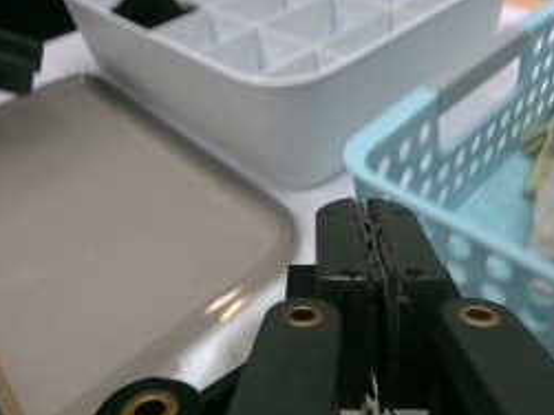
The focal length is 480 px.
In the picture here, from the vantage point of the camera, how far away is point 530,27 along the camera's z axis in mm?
238

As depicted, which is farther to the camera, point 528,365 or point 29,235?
point 29,235

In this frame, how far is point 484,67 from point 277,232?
138 millimetres

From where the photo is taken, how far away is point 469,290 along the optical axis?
17.0cm

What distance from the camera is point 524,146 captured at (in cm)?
28.3

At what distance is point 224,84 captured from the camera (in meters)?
0.268

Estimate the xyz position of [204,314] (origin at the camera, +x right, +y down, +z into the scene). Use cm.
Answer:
(-3.5, 5.2, 23.9)

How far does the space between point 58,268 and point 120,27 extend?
168 mm

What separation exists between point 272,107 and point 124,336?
0.136m

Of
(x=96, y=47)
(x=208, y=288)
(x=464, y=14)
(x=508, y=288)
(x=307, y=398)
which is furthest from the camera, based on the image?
(x=96, y=47)

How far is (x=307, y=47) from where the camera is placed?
1.041 ft

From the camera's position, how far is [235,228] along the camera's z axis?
28.0cm

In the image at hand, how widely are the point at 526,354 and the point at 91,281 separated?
0.247m

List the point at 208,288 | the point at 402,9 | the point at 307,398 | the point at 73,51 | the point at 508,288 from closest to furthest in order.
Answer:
the point at 307,398
the point at 508,288
the point at 208,288
the point at 402,9
the point at 73,51

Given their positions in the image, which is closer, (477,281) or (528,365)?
(528,365)

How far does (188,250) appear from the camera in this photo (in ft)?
0.898

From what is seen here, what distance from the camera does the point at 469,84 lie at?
8.64 inches

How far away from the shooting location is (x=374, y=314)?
0.268ft

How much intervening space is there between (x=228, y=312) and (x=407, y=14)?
24.3cm

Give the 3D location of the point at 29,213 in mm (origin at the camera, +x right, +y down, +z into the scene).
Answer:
(-157, 4, 319)

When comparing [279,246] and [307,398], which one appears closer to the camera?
[307,398]

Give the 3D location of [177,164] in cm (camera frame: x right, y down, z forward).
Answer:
(-6.7, -2.9, 33.5)

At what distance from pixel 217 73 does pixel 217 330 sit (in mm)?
136
